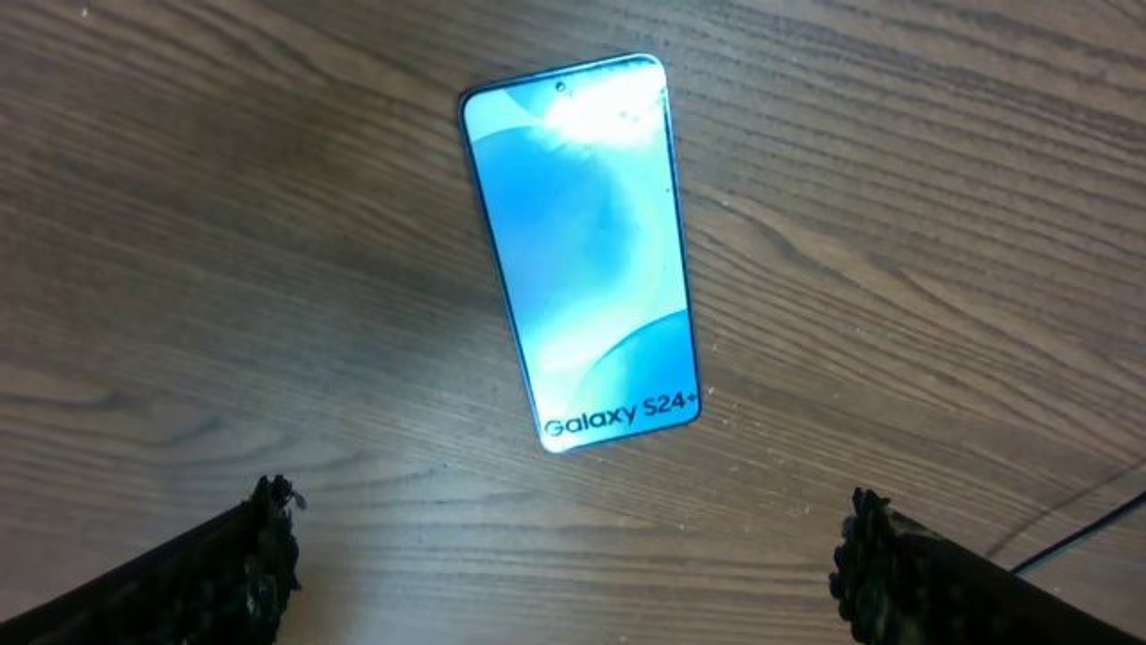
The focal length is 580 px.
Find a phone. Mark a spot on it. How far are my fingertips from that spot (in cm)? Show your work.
Where the fingertips would meet: at (568, 529), depth: about 9.5 cm
Phone: at (566, 128), depth: about 21.1 cm
Ahead = object depth - fingertip depth = 21.1 - 9.5 = 11.6 cm
Right of the fingertips: about -0.2 cm
Down from the fingertips: about -10.5 cm
Straight-line distance = sqrt(ahead^2 + right^2 + down^2) = sqrt(11.6^2 + (-0.2)^2 + (-10.5)^2) = 15.6 cm
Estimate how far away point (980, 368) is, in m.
0.287
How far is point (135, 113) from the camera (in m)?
0.200
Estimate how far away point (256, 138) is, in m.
0.208
